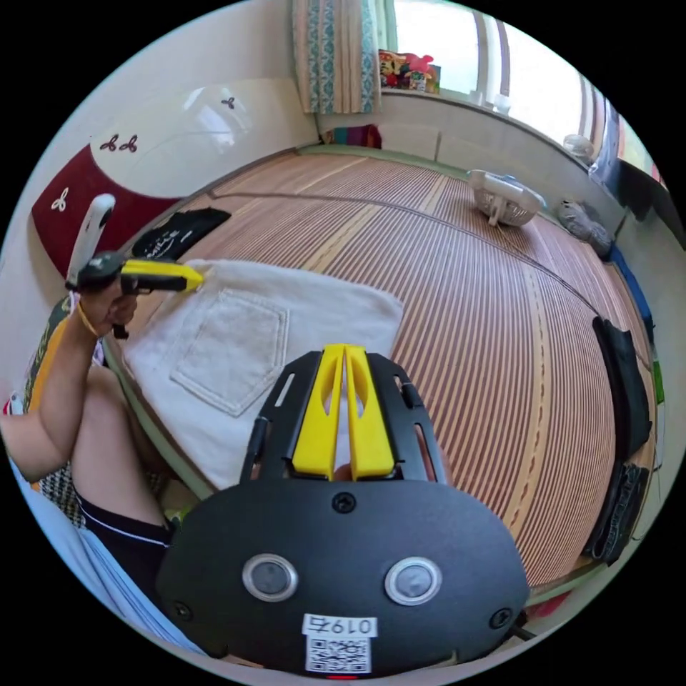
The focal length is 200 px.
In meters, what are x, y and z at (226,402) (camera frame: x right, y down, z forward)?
(-0.186, 0.082, 0.273)

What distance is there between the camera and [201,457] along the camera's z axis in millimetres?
232

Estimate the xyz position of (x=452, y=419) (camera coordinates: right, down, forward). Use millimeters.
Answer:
(194, 126, 324)

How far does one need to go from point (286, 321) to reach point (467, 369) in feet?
1.19

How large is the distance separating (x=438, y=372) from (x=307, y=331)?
258 millimetres

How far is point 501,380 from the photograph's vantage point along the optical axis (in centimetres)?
35.2

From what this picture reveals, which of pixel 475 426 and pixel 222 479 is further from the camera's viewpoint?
pixel 475 426

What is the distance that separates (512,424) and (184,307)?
2.413ft

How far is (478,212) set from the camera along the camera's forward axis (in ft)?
2.50

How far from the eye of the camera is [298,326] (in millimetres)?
307

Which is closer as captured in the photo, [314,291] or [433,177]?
[314,291]

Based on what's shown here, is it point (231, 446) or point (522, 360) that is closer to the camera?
point (231, 446)

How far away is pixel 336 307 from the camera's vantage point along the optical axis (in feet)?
1.04

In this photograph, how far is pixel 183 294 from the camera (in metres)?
0.36

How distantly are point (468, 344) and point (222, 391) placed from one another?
19.29 inches

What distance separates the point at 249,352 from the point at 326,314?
14.0 cm

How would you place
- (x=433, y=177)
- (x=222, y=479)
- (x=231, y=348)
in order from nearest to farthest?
(x=222, y=479), (x=231, y=348), (x=433, y=177)

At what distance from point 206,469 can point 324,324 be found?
11.45 inches

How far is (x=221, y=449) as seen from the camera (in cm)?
24.0

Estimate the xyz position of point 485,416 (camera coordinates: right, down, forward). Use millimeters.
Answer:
(269, 129, 320)

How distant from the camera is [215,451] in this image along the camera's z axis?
238 mm

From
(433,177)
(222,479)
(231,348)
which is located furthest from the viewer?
(433,177)

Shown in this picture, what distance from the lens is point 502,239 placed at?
2.117ft
